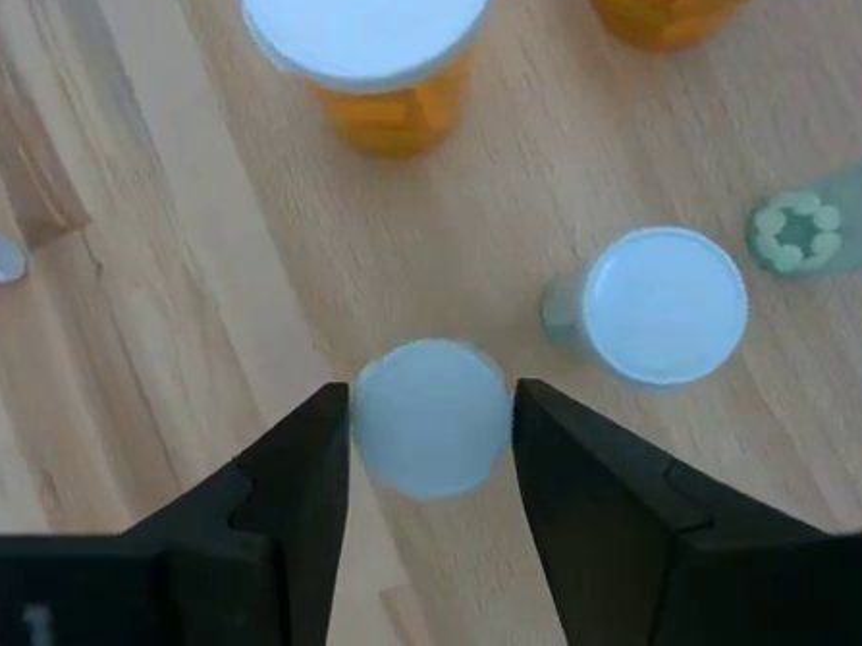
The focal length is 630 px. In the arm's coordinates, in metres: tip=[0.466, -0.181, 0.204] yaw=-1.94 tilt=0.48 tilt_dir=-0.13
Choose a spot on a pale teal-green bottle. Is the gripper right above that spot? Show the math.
Pale teal-green bottle: at (429, 417)
Spot straight below the gripper: (436, 407)
Error right in the picture ~ -0.002 m
Error up in the picture ~ -0.002 m
Picture right, in the arm's axes = (cos(yaw), sin(yaw)) = (cos(-1.94), sin(-1.94)) = (-0.361, -0.933)
Picture up, in the arm's axes = (-sin(yaw), cos(yaw)) = (0.933, -0.361)
Move = error right * picture right + error up * picture up = -0.002 * (-0.361, -0.933) + (-0.002) * (0.933, -0.361) = (-0.001, 0.003) m
New position = tip + move = (0.466, -0.181) + (-0.001, 0.003) = (0.465, -0.178) m
Length of the move = sqrt((-0.001)**2 + 0.003**2) = 0.003 m
Lined up (within 0.02 m)? 0.003 < 0.02, so yes
